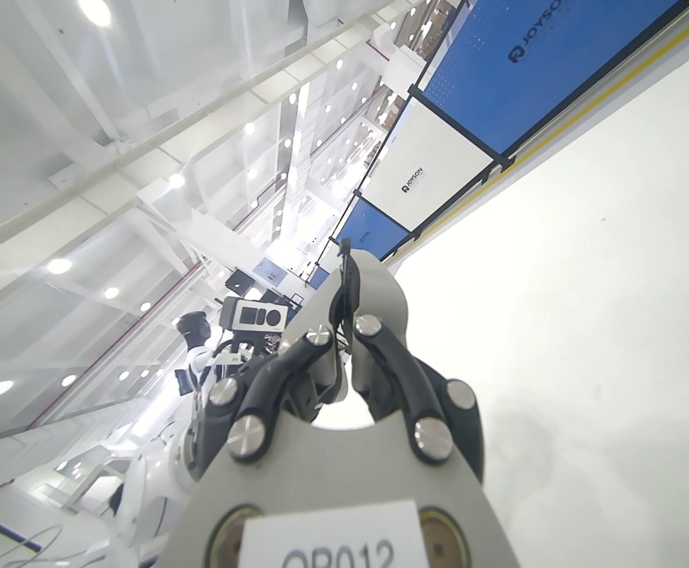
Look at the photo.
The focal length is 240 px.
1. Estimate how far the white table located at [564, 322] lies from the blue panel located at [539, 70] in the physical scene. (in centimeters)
235.9 cm
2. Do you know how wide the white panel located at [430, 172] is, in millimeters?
932 mm
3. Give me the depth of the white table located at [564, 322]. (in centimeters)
21.6 cm
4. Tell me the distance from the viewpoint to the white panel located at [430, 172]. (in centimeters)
260.6 cm
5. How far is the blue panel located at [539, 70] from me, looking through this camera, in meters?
1.689 m
